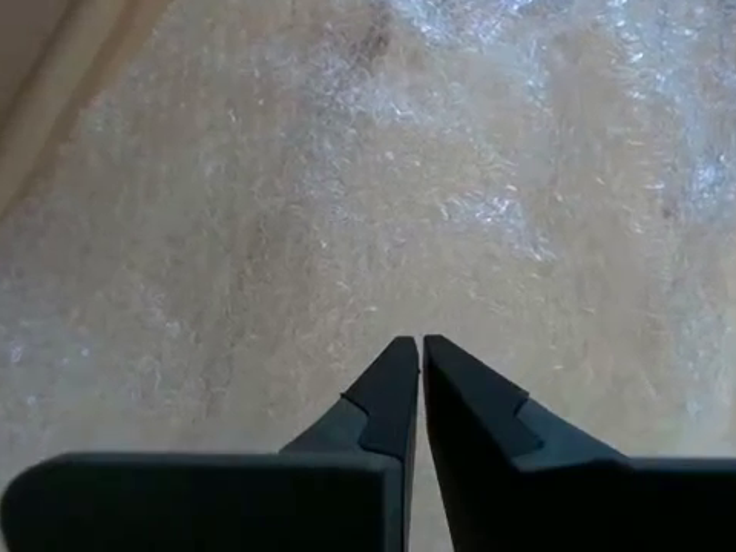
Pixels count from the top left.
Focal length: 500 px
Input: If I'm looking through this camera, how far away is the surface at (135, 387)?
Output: 19.2 cm
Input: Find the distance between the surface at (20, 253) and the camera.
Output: 21.1 cm
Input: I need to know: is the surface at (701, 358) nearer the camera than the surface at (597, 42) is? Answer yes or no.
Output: Yes
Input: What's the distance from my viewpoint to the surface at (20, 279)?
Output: 20.7 cm
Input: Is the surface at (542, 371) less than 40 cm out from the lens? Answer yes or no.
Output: Yes
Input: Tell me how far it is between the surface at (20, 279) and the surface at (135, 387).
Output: 7.1 cm
